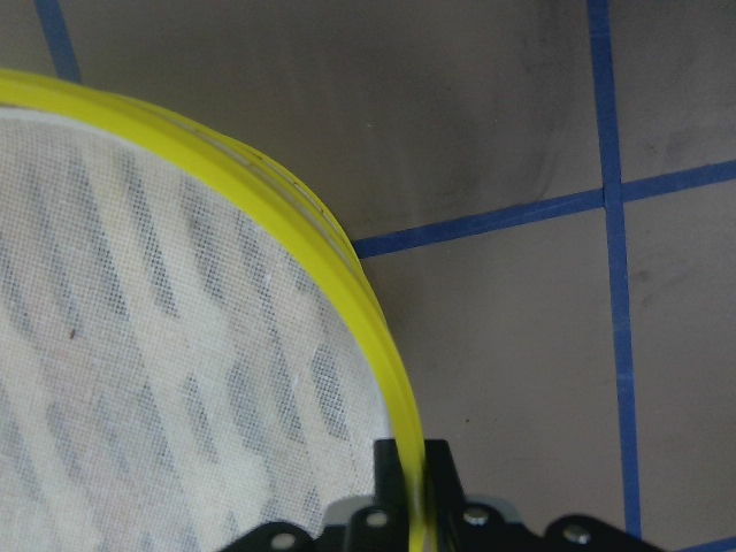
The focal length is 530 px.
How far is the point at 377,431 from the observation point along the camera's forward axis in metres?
0.166

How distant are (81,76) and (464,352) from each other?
0.226m

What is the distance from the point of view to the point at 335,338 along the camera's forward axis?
0.531 ft

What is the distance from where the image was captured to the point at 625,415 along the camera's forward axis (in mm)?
304

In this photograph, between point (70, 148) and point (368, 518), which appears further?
point (70, 148)

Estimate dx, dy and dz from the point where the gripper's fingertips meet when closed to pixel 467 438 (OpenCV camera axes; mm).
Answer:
(41, 34, 140)

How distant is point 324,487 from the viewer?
178 mm

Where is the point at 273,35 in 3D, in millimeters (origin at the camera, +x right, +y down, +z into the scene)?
(-45, -106, 237)

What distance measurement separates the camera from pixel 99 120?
114 millimetres

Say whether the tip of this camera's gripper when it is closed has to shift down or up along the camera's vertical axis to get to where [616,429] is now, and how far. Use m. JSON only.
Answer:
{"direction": "down", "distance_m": 0.031}

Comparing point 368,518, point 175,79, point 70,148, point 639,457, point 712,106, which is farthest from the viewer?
point 639,457

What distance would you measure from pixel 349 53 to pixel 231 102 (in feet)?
0.190

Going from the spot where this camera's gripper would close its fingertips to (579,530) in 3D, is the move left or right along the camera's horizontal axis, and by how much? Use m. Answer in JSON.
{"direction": "right", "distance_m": 0.029}

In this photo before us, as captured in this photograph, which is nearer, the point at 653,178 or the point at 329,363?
the point at 329,363

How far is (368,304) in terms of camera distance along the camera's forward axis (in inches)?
5.15

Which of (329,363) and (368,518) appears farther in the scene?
(329,363)

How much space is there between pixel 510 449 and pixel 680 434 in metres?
0.102

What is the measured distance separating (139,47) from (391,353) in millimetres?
190

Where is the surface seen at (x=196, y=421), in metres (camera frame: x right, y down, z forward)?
(-0.058, 0.048, 0.173)

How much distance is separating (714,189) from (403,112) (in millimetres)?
167

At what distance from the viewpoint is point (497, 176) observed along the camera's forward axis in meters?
0.262

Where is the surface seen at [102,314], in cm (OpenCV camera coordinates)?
(-8.2, 1.3, 16.0)

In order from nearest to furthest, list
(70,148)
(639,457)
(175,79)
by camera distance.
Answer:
(70,148) → (175,79) → (639,457)

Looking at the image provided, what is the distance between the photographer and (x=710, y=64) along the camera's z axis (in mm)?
257

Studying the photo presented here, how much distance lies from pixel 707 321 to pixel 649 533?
0.140 meters

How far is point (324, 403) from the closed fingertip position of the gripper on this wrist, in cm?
3.4

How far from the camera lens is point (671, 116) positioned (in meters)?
0.261
